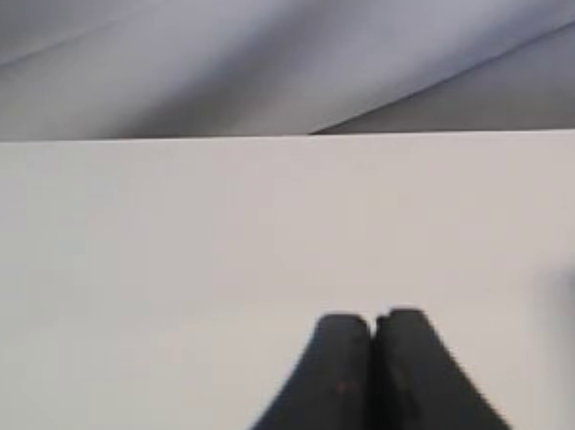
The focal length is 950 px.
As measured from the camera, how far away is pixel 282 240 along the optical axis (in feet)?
1.881

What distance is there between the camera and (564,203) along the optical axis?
588mm

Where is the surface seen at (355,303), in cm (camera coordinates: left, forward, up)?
(-3.7, 50.8, -4.7)

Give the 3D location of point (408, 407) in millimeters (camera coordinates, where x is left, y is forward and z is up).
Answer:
(-12, 92, -19)

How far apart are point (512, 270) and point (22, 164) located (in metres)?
0.366

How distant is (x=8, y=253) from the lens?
23.12 inches

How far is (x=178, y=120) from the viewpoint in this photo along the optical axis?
3.273ft

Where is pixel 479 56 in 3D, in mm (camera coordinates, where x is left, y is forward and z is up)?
(-195, 949, 161)

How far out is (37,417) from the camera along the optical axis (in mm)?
451

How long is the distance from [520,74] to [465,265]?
47.8 centimetres

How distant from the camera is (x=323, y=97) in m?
0.978

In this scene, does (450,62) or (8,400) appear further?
(450,62)

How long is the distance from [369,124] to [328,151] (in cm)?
32.1

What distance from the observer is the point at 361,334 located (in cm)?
10.9

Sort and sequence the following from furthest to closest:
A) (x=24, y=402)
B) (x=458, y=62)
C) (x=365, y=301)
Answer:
(x=458, y=62) > (x=365, y=301) > (x=24, y=402)

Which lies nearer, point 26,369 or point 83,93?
point 26,369

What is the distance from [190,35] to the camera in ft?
3.127

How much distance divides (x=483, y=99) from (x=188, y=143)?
386 millimetres

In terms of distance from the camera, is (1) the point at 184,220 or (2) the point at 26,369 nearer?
(2) the point at 26,369

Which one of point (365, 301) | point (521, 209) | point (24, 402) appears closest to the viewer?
point (24, 402)

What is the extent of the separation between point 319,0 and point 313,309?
496 mm

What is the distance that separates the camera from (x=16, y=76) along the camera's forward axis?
0.994 meters

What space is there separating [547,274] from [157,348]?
213mm
